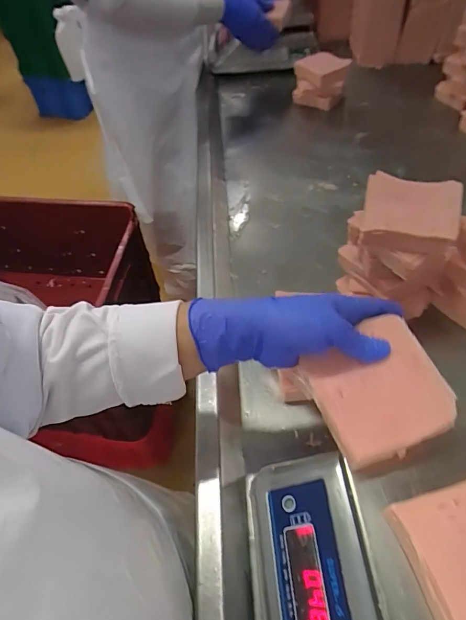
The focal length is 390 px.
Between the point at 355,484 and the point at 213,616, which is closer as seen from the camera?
the point at 355,484

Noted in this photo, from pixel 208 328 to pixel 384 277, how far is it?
27.7 cm

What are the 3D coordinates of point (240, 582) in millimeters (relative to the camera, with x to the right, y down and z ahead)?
(7, 264, 379)

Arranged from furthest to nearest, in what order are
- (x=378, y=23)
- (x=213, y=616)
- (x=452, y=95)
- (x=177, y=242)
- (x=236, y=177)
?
(x=177, y=242) → (x=378, y=23) → (x=452, y=95) → (x=236, y=177) → (x=213, y=616)

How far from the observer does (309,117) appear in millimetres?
927

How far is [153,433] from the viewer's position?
1.052m

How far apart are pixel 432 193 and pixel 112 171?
41.02 inches

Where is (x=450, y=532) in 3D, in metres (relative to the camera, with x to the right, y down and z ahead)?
(0.137, 0.141, 0.247)

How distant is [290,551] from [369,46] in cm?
125.1

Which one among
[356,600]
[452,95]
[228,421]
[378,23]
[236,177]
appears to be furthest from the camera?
[378,23]

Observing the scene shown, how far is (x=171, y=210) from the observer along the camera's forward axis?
123.8 cm

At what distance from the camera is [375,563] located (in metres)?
0.269

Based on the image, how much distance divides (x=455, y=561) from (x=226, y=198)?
0.628 meters

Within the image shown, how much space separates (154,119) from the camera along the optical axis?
109.7 cm

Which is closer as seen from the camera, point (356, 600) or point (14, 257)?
point (356, 600)

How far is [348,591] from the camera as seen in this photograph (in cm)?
28.8

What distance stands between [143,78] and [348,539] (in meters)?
1.058

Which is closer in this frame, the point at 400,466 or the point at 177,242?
the point at 400,466

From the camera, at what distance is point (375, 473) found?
0.298 metres

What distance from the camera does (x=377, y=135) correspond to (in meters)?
0.838

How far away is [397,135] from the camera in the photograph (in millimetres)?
839

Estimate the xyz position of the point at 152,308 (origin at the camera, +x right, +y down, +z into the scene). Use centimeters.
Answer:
(-6.7, -0.1, 32.5)

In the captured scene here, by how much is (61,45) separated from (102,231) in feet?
1.838
